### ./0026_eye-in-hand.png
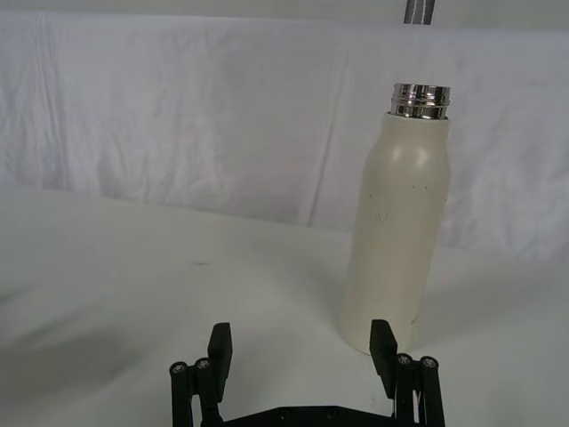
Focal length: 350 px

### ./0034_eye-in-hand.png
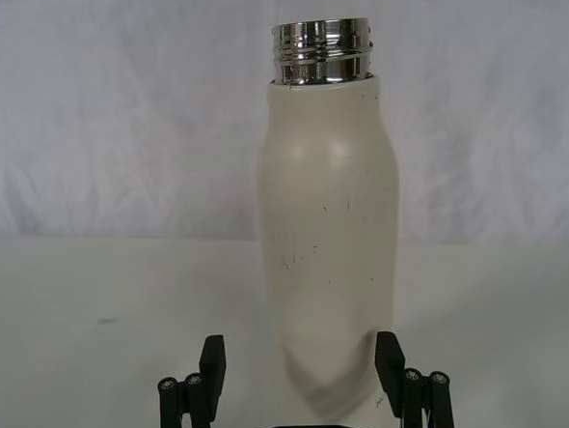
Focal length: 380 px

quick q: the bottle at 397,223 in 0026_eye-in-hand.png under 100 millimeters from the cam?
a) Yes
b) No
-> b)
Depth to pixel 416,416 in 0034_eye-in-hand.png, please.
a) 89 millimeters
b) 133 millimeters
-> b)
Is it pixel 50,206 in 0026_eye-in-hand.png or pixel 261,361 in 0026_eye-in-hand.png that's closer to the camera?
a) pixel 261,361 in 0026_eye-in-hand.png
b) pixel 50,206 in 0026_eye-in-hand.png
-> a)
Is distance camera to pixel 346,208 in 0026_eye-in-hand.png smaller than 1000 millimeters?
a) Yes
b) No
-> a)
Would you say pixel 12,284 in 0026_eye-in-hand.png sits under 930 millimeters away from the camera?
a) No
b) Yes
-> b)
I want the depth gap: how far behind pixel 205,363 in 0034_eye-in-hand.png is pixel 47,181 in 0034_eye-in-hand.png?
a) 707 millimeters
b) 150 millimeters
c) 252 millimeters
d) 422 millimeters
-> d)
